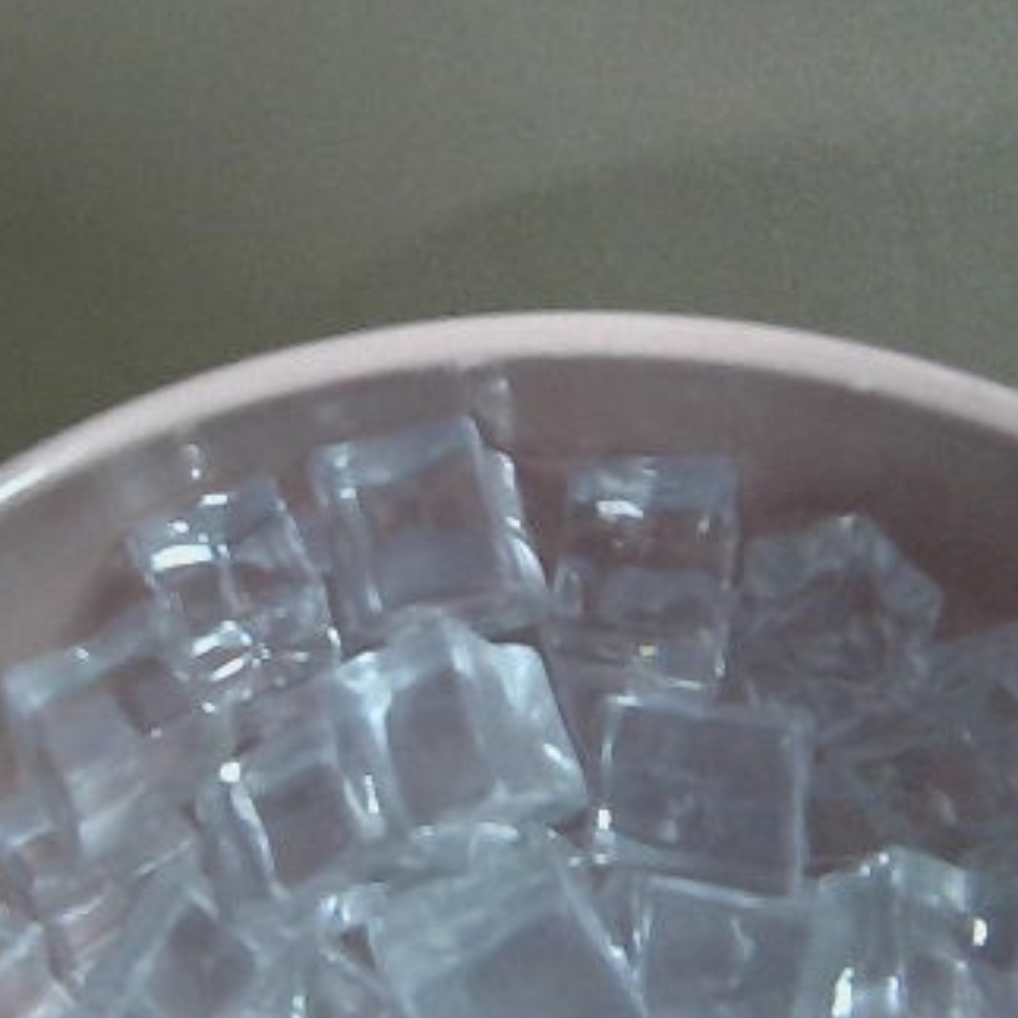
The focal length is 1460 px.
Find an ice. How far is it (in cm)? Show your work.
Location: (420, 505)
Opposite edges: (331, 551), (520, 516)
Size in the image = √((520 - 331)² + (551 - 516)²) = 192 px
True size ≈ 2.3 cm
Depth = focal length · true size / size in the image = 1460 · 2.3 / 192 = 17.5 cm
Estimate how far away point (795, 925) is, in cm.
16.7
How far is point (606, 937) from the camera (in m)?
0.167
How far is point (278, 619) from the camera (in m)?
0.171
